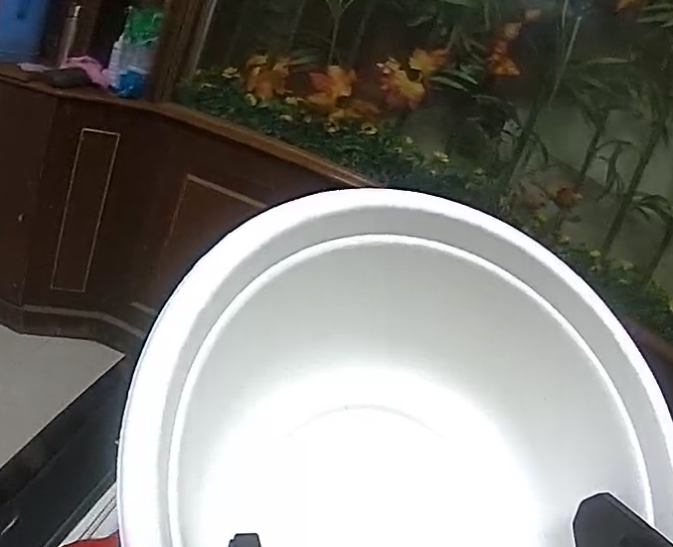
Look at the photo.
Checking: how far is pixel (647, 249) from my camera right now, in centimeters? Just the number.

148.6

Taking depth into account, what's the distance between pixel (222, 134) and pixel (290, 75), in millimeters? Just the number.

230

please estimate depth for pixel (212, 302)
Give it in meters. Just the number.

0.123

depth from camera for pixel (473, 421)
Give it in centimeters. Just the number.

17.7

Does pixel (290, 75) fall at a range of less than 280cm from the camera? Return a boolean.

true

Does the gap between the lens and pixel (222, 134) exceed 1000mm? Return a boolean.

true

